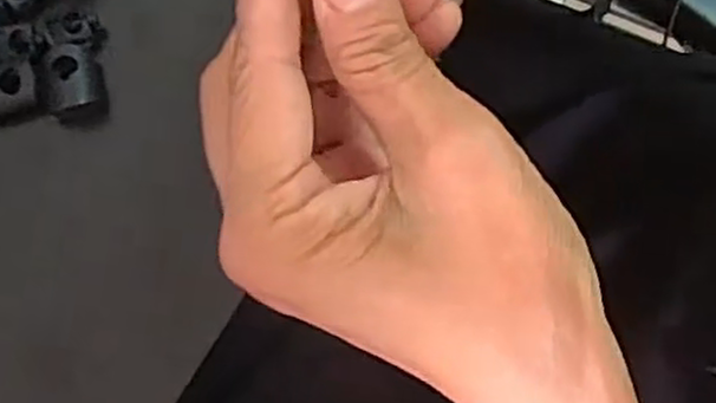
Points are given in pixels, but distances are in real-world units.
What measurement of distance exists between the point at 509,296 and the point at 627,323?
0.209m

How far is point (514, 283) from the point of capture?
182 millimetres

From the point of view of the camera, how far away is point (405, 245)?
0.602 ft

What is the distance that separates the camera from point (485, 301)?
7.19 inches

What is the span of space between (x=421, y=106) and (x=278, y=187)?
0.117 ft

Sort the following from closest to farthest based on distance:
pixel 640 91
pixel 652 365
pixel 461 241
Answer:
pixel 461 241, pixel 652 365, pixel 640 91

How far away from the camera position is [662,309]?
14.23 inches

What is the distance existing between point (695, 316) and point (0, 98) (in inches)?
10.66

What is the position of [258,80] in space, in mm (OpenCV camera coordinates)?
(-22, -27, 188)

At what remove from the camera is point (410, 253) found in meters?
0.183

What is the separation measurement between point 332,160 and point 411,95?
0.042m

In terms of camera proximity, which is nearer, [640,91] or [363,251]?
[363,251]

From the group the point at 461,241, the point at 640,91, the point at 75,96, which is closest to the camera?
the point at 461,241

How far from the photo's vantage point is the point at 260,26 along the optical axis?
0.190 meters

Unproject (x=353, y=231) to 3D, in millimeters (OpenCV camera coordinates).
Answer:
(-1, 6, 185)

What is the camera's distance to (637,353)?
35.7 centimetres

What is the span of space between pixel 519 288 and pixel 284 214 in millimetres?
53

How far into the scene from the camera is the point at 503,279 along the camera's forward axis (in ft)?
0.598

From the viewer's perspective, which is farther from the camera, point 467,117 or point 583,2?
point 583,2

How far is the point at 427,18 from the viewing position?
0.711ft

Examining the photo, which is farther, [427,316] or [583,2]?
[583,2]

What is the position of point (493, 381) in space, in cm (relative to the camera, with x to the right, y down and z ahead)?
(3.0, 4.0, 19.3)
